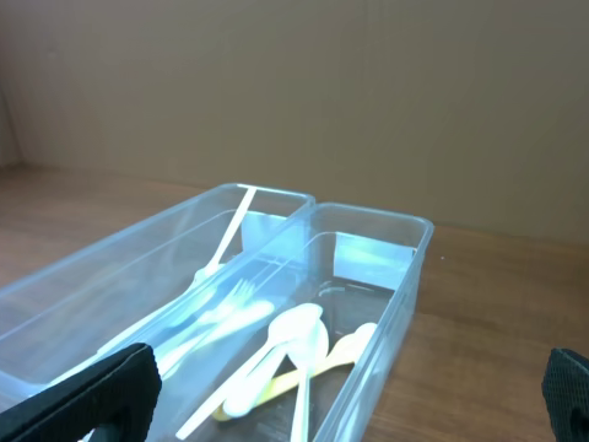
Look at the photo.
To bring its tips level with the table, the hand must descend 194 mm.
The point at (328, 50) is 250 mm above the table.
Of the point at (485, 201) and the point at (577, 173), the point at (577, 173) is higher.
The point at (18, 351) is 32 mm above the table.
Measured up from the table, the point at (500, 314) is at 0 mm.
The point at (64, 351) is 0 mm above the table.
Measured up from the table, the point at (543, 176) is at 95 mm.
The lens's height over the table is 265 mm.
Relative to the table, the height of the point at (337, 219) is 84 mm.
